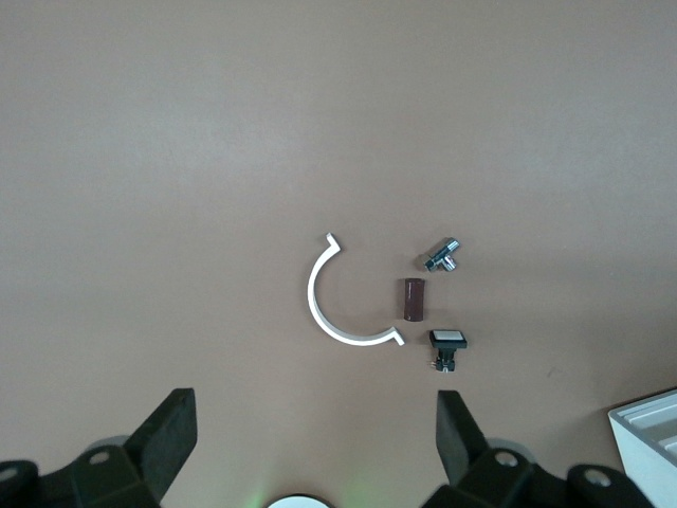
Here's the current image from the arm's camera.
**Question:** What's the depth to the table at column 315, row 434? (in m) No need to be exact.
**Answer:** About 0.67 meters from the camera.

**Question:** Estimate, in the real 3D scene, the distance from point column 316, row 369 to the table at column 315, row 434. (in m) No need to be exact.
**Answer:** Close to 0.11 meters.

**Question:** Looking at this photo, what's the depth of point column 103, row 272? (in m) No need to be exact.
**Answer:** It's roughly 0.63 meters from the lens.

